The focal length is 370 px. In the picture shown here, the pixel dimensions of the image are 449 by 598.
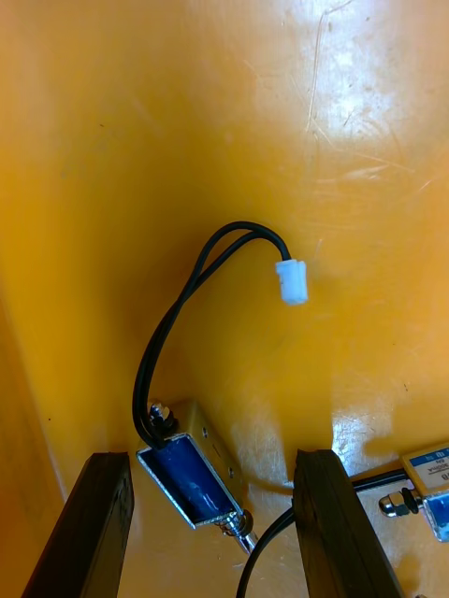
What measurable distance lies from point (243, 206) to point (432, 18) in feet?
0.15

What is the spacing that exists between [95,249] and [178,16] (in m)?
0.05

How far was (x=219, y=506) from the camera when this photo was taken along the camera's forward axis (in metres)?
0.09

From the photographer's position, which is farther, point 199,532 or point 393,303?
point 199,532

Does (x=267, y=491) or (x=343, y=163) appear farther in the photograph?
(x=267, y=491)

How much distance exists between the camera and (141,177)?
3.05 inches

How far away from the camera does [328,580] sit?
7.1cm

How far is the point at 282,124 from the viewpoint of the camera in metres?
0.07

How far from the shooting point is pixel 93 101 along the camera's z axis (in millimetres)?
73

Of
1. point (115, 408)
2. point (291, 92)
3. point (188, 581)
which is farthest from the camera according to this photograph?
point (188, 581)

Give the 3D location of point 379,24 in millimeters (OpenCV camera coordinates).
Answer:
(29, -48, 65)

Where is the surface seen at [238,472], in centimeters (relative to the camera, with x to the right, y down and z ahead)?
(0.6, 5.1, 10.2)

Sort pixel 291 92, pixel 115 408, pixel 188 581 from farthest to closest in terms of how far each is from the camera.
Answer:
pixel 188 581, pixel 115 408, pixel 291 92

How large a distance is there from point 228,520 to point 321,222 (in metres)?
0.08

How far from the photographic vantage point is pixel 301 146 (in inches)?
2.89

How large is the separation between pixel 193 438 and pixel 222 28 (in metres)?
0.09

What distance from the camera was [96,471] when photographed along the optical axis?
0.09 metres

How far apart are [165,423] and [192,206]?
5.1 centimetres

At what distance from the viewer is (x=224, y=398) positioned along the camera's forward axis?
0.316ft

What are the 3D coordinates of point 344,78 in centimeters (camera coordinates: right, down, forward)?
(2.4, -4.0, 6.9)

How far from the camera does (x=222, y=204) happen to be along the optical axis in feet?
0.26

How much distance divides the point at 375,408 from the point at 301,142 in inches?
2.68

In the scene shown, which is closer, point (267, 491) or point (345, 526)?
point (345, 526)
